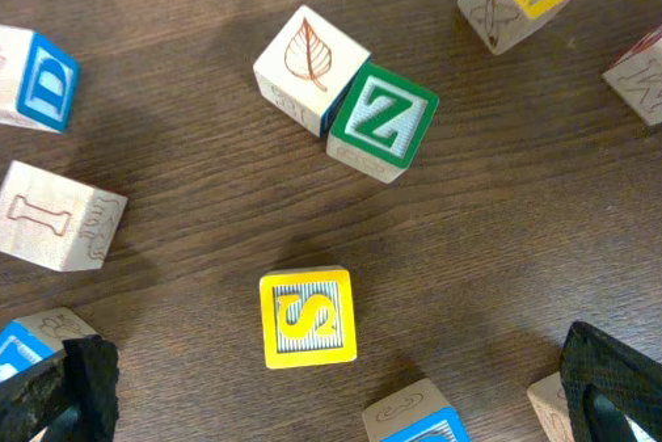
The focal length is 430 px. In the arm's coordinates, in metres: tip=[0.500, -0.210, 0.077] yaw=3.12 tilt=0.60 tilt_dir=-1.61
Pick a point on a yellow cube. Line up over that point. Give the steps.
Yellow cube: pixel (306, 295)
Spot straight below the gripper: (320, 327)
Gap right in the picture: about -0.004 m
Gap up in the picture: about 0.010 m
Picture right, in the arm's axes = (cos(yaw), sin(yaw)) = (cos(3.12), sin(3.12)) = (-1.000, 0.022)
Picture up, in the arm's axes = (-sin(yaw), cos(yaw)) = (-0.022, -1.000)
Move = gap right * picture right + gap up * picture up = -0.004 * (-1.000, 0.022) + 0.010 * (-0.022, -1.000) = (0.004, -0.010) m
Goal = tip + move = (0.500, -0.210) + (0.004, -0.010) = (0.504, -0.220) m
Distance to move = sqrt(0.004^2 + (-0.010)^2) = 0.011 m
Lined up already (within 0.02 m)? 0.011 < 0.02, so yes
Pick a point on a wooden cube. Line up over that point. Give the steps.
Wooden cube: pixel (55, 217)
Spot straight below the gripper: (320, 327)
Gap right in the picture: about -0.092 m
Gap up in the picture: about 0.036 m
Picture right, in the arm's axes = (cos(yaw), sin(yaw)) = (cos(3.12), sin(3.12)) = (-1.000, 0.022)
Picture up, in the arm's axes = (-sin(yaw), cos(yaw)) = (-0.022, -1.000)
Move = gap right * picture right + gap up * picture up = -0.092 * (-1.000, 0.022) + 0.036 * (-0.022, -1.000) = (0.091, -0.038) m
Goal = tip + move = (0.500, -0.210) + (0.091, -0.038) = (0.591, -0.248) m
Distance to move = sqrt(0.091^2 + (-0.038)^2) = 0.099 m
Lined up already (within 0.02 m)? 0.099 >= 0.02, so no
